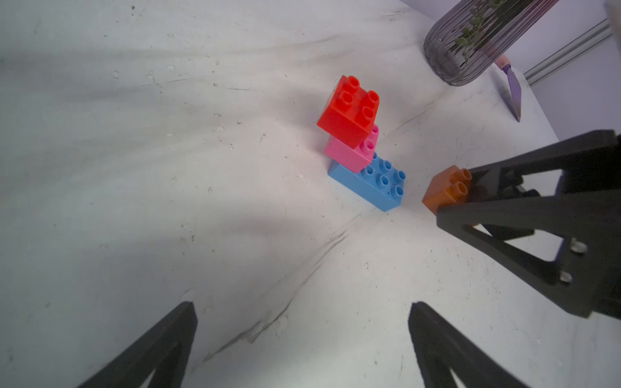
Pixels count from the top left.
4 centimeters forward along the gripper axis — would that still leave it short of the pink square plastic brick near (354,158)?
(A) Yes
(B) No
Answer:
A
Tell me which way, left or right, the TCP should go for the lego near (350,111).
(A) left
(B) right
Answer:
B
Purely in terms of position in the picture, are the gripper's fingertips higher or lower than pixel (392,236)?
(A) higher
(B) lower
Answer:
B
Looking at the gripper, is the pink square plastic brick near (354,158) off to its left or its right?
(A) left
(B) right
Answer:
B
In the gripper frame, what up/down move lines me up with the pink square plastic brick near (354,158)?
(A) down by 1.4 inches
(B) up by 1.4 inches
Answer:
B
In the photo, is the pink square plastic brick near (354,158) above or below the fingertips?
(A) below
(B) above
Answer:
B
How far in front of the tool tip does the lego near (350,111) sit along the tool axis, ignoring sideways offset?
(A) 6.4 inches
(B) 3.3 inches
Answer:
B
